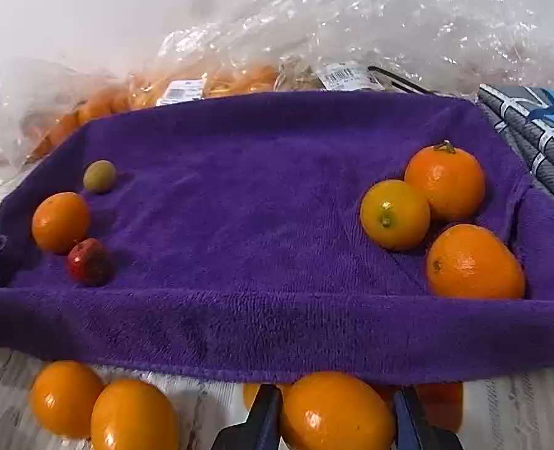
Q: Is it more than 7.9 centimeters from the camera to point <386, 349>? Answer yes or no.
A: Yes.
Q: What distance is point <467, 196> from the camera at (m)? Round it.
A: Maybe 0.17 meters.
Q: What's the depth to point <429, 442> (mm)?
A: Estimated at 75 millimeters.
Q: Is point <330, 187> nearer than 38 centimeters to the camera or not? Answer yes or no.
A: Yes.
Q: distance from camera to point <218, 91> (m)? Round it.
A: Depth: 0.34 meters.
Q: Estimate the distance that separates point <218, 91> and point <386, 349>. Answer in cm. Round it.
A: Around 30 centimeters, point to point.
